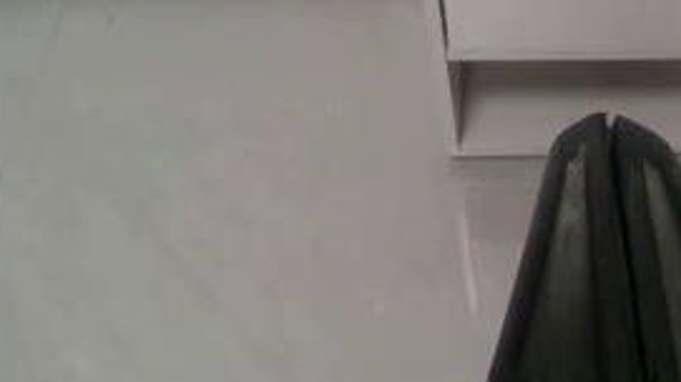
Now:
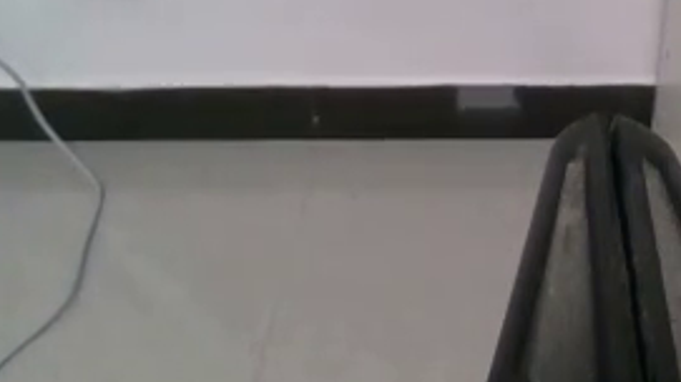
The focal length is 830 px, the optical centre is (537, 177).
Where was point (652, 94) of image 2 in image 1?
out of view
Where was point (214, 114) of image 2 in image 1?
out of view
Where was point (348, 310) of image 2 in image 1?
[82, 152]
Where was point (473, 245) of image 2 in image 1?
[232, 77]
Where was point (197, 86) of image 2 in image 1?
out of view
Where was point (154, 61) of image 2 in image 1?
out of view
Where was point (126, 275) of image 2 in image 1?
out of view
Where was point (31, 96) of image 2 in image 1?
out of view
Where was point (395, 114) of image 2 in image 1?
out of view
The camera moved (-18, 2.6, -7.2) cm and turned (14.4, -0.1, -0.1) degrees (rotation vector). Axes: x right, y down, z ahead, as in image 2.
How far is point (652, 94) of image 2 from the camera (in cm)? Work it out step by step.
In image 1: out of view, so can't triangulate
Estimated depth ≈ 78.3 cm
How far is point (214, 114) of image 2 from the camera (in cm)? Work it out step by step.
In image 1: out of view, so can't triangulate
Estimated depth ≈ 77.2 cm
